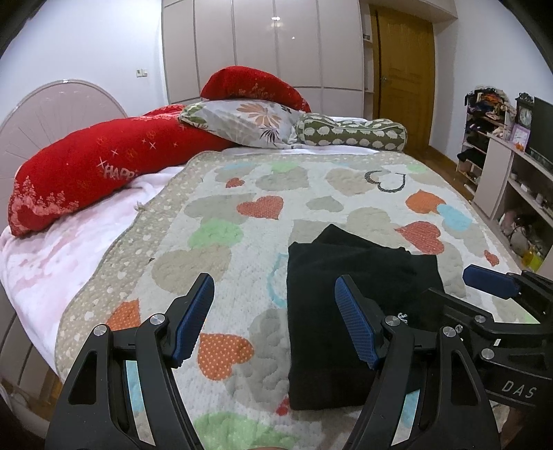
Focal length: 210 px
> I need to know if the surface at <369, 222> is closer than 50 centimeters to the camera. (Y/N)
Y
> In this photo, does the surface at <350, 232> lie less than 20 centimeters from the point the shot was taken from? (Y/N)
N
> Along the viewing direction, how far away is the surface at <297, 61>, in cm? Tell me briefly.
Roughly 161.8 centimeters.
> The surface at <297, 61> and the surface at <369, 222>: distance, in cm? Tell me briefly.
About 204.4 centimeters, straight-line.
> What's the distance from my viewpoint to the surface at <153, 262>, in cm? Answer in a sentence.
Its depth is about 29.9 centimeters.
